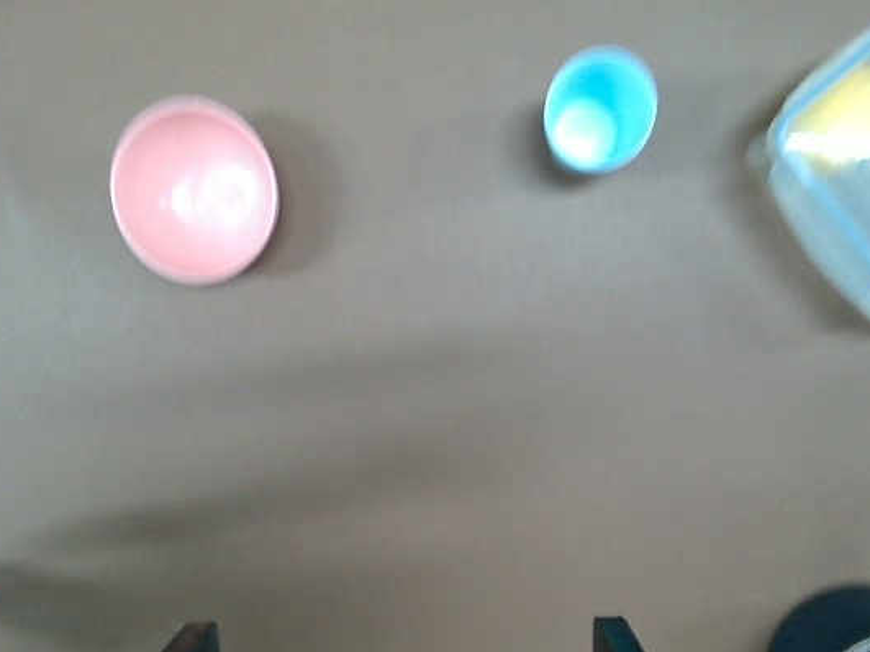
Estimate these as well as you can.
Operator: 6 cm wide hole, the pink bowl pass or not
Robot: No.
Operator: Checking: how far is the pink bowl from my camera right now in centimetres? Just the number.
Robot: 53.0
Operator: If I'm looking through this camera, how far away is the light-blue cup near (x=602, y=99) in centimetres? Just the number.
Robot: 49.8
